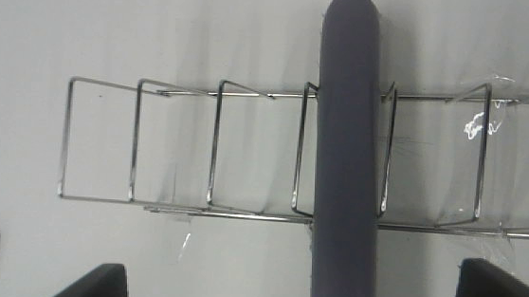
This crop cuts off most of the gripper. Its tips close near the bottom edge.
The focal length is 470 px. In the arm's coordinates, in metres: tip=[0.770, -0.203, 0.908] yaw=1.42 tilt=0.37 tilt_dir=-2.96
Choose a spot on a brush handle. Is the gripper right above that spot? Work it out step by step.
Brush handle: pixel (344, 197)
Where the gripper would land: (318, 214)
Offset right in the image ≈ 0.016 m
Offset up in the image ≈ 0.017 m
Image right, in the arm's axes = (cos(yaw), sin(yaw)) = (cos(1.42), sin(1.42)) = (0.150, 0.989)
Image up, in the arm's axes = (-sin(yaw), cos(yaw)) = (-0.989, 0.150)
Move = offset right × image right + offset up × image up = 0.016 × (0.150, 0.989) + 0.017 × (-0.989, 0.150) = (-0.014, 0.018) m
Goal = tip + move = (0.770, -0.203) + (-0.014, 0.018) = (0.756, -0.185) m
Length of the move = √((-0.014)² + 0.018²) = 0.023 m
Lined up (within 0.02 m)? 0.023 ≥ 0.02, so no
